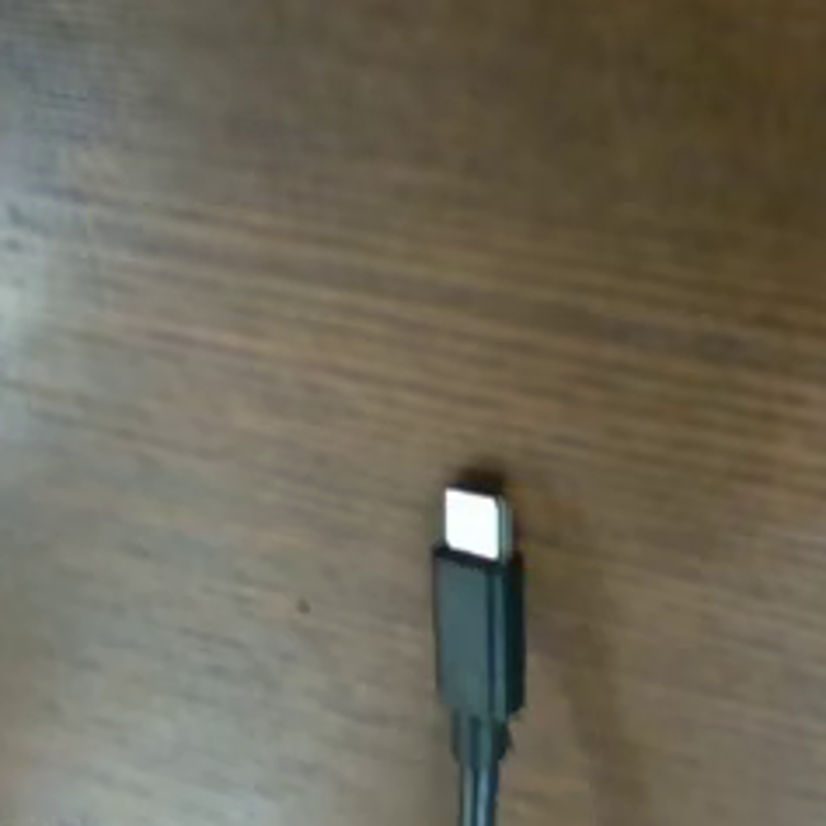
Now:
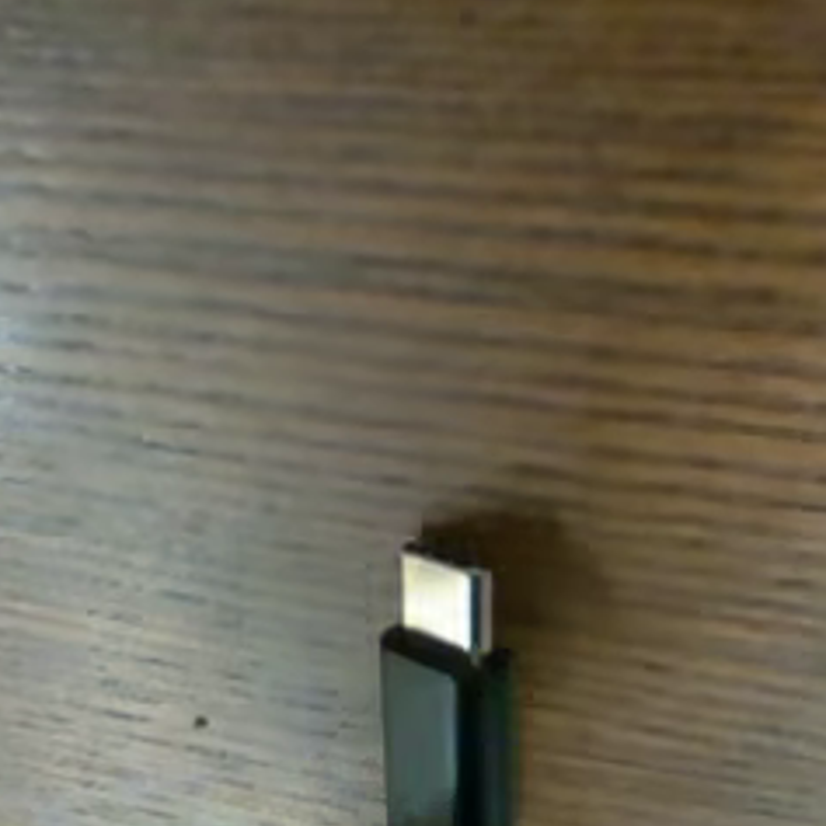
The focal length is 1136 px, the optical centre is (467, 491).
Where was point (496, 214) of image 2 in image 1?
[546, 268]
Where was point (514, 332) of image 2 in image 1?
[551, 345]
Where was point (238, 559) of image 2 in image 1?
[341, 487]
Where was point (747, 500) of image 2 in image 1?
[700, 468]
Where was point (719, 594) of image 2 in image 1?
[678, 531]
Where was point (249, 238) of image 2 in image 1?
[376, 268]
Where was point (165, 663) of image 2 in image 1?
[275, 561]
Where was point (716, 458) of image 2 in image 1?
[680, 439]
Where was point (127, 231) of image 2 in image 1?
[290, 255]
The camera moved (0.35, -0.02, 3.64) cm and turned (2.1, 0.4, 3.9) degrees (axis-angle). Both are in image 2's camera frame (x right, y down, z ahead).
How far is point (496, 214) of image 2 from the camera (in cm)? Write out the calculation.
In image 1: (546, 268)
Lens distortion: small
Without the rotation = (546, 268) rotated by (-2.1, -0.4, -3.9) degrees = (524, 306)
Parallax in y = 306 - 214 = 92 px
Pixels from centre = 306 - 491 = -185 px
Depth = (focal length * move down - pixels from centre * move ahead) / parallax = (1136 * (-0.02) - (-185) * 3.64) / 92 = (-22.72 - (-673.4)) / 92 = 650.68 / 92 = 7.1 cm
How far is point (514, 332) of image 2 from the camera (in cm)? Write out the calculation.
In image 1: (551, 345)
Lens distortion: small
Without the rotation = (551, 345) rotated by (-2.1, -0.4, -3.9) degrees = (534, 382)
Parallax in y = 382 - 332 = 50 px
Pixels from centre = 382 - 491 = -109 px
Depth = (focal length * move down - pixels from centre * move ahead) / parallax = (1136 * (-0.02) - (-109) * 3.64) / 50 = (-22.72 - (-396.76)) / 50 = 374.04 / 50 = 7.5 cm
